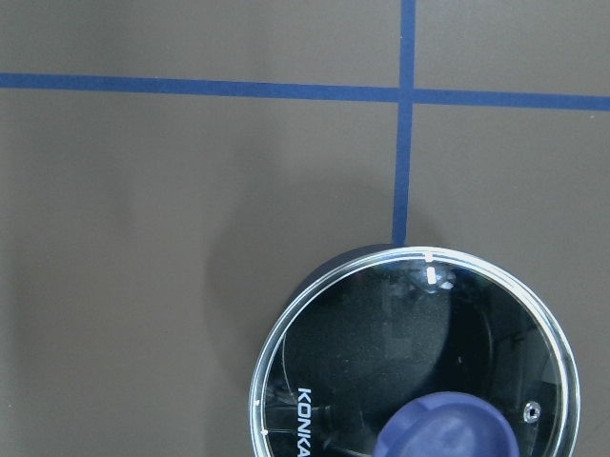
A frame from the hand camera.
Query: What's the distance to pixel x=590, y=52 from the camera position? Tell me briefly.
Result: Estimated at 31.0 cm.
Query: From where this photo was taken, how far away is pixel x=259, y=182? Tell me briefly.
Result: Depth: 31.2 cm.
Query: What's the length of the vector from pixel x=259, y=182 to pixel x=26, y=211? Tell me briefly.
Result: Close to 16.6 cm.
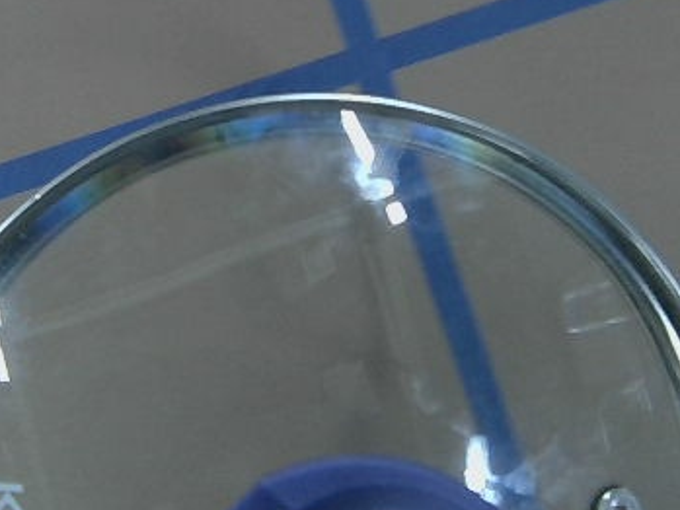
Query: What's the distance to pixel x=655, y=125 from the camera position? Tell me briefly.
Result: Estimated at 27.1 cm.
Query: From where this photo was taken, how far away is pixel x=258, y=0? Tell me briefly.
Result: Depth: 25.8 cm.
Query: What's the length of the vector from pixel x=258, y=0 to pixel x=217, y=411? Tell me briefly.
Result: Close to 12.0 cm.
